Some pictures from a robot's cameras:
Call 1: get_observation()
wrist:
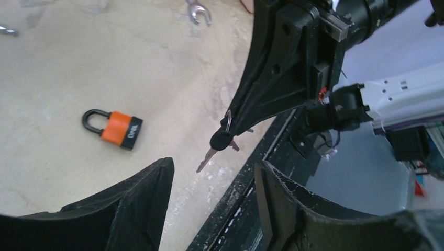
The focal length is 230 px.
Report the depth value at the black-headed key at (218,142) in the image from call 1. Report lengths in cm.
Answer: ~21.4 cm.
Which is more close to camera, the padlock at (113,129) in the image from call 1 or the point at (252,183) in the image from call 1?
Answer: The padlock at (113,129) in the image from call 1.
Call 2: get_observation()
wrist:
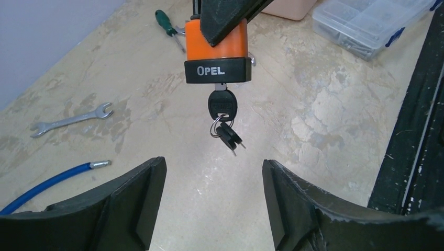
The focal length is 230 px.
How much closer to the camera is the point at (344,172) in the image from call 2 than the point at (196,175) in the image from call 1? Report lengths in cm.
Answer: 6.4 cm.
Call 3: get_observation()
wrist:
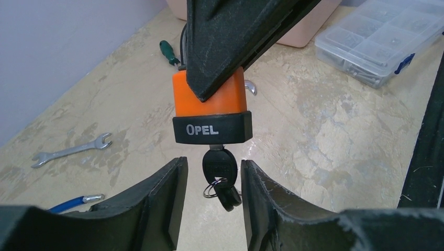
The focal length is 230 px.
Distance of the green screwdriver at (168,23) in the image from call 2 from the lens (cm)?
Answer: ~51.4 cm.
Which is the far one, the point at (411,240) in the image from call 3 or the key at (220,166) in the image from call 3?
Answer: The key at (220,166) in the image from call 3.
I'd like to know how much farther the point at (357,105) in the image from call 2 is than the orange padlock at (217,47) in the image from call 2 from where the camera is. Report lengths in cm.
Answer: ~20.8 cm.
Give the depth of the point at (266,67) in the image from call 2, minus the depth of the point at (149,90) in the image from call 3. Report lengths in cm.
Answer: -7.3 cm.
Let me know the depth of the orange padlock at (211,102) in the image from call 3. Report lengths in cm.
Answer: ~11.6 cm.
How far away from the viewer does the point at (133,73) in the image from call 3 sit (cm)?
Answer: ~54.3 cm.
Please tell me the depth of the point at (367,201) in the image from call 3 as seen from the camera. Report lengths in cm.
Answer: ~27.2 cm.
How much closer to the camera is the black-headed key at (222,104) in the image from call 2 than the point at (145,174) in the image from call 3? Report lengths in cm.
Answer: 21.1 cm.
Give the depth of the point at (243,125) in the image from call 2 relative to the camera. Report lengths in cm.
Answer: ~36.8 cm.
